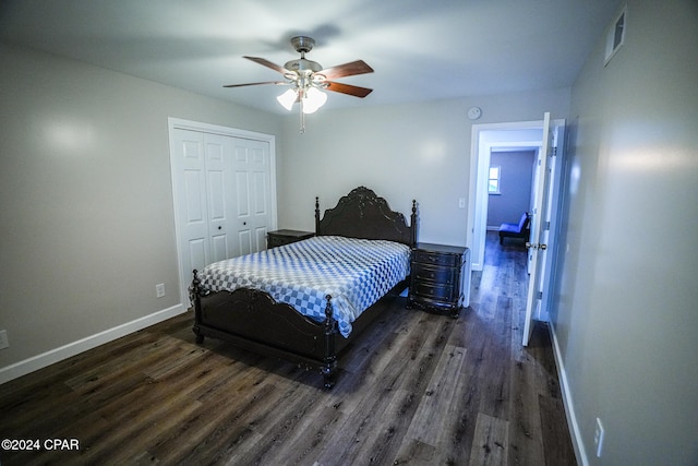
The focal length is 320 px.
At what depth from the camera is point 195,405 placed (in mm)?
2127

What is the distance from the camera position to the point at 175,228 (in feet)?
11.5

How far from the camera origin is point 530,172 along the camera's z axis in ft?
29.6

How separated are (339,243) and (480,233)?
281 cm

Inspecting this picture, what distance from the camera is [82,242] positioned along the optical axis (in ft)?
9.07

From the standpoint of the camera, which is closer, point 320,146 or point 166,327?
point 166,327

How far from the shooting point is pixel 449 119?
376cm

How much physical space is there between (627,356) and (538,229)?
1.74 m

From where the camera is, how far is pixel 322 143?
15.1 ft

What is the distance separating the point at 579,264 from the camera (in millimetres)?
2184

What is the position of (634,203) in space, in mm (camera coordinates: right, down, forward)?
(1173, -121, 1304)

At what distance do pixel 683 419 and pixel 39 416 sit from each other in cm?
318

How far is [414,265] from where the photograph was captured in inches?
147

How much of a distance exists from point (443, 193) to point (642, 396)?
3.03m

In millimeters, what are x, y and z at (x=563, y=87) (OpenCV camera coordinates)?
(2183, -1478, 3229)

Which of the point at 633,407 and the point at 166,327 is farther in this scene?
the point at 166,327

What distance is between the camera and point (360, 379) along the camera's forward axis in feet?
7.97

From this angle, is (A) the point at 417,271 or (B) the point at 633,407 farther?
(A) the point at 417,271

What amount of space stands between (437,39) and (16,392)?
387cm

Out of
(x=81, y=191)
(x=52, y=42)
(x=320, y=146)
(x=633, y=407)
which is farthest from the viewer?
(x=320, y=146)

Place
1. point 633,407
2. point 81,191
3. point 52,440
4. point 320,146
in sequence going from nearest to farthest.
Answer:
point 633,407 → point 52,440 → point 81,191 → point 320,146

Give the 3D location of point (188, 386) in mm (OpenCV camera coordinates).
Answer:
(-1178, 1126, 2320)

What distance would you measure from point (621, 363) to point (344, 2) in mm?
2174
